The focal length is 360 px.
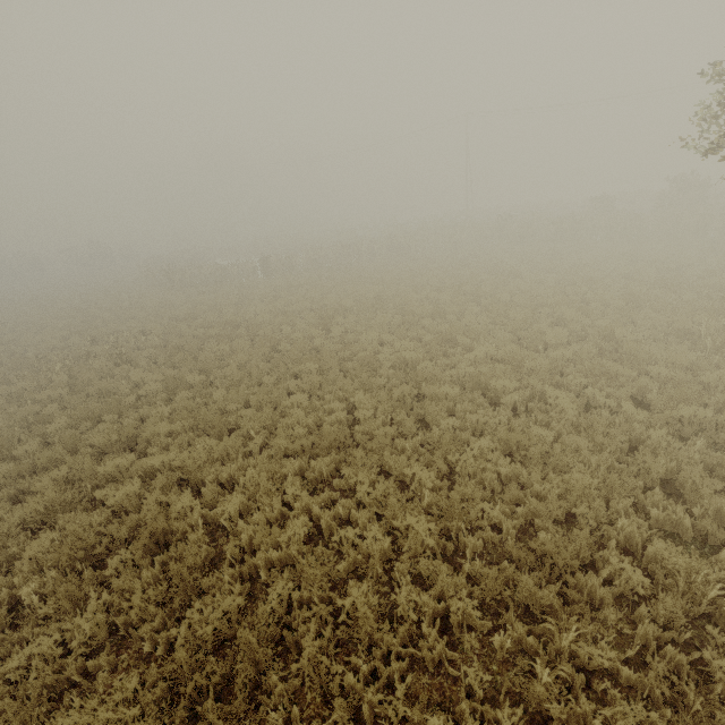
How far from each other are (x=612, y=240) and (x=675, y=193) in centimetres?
917

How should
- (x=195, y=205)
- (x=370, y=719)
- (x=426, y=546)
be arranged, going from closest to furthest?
(x=370, y=719) < (x=426, y=546) < (x=195, y=205)

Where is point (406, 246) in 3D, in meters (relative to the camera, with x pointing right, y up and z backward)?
(3.46, 9.22, -28.78)

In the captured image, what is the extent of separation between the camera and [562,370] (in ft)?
32.1

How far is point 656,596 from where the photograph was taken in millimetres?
4156

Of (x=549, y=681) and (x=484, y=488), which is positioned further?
(x=484, y=488)

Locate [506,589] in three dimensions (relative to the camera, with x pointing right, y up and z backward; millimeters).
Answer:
(1801, -2832, -4520)

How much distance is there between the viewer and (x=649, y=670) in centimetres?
378

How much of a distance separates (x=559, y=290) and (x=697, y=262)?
7.52 m

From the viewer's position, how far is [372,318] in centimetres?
1541

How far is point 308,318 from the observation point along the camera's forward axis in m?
15.9

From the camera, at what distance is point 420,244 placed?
30484 millimetres

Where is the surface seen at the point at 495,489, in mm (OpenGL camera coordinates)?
(2338, -2238, -6367)

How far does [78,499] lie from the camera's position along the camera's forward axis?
23.0ft

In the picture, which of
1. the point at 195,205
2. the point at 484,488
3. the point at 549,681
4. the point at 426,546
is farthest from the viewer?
the point at 195,205

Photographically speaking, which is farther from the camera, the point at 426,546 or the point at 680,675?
the point at 426,546

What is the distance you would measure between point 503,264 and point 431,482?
56.6ft

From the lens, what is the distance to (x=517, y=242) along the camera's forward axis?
2628 cm

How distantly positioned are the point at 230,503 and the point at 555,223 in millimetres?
27510

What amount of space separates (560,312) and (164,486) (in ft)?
42.0

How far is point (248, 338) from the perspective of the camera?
49.3ft

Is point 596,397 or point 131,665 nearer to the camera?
point 131,665
